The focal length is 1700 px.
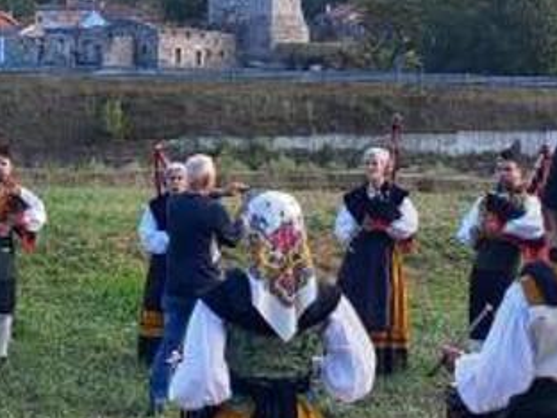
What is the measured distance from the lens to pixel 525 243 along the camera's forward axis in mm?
12833

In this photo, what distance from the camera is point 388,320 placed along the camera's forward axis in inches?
534

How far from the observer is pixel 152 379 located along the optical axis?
1167 cm

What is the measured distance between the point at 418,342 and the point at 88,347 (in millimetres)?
3187

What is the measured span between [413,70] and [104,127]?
1866 cm

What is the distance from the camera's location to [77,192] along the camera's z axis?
83.0 feet

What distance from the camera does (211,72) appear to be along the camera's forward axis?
6053 cm

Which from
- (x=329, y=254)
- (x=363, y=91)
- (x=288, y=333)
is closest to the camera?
(x=288, y=333)

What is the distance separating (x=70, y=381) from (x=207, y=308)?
6729mm

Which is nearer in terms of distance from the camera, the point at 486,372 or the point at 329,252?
the point at 486,372

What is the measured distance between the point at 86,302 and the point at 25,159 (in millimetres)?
33948

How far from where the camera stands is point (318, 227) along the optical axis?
20966 mm

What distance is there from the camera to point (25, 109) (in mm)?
54206

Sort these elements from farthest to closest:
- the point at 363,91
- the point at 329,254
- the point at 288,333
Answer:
the point at 363,91 → the point at 329,254 → the point at 288,333

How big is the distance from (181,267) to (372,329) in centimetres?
255

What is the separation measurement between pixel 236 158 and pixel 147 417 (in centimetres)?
2892

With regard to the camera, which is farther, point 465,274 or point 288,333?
point 465,274

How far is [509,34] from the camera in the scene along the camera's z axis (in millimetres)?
65862

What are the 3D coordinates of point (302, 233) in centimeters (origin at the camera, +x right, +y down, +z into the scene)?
(9, 9, 644)

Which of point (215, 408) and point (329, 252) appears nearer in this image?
point (215, 408)

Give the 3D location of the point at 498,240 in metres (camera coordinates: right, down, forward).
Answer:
(1.68, 0.24, 13.01)

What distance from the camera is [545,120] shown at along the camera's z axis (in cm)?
5319

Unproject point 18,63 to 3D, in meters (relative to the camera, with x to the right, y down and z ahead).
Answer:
(-10.52, -5.88, 68.44)
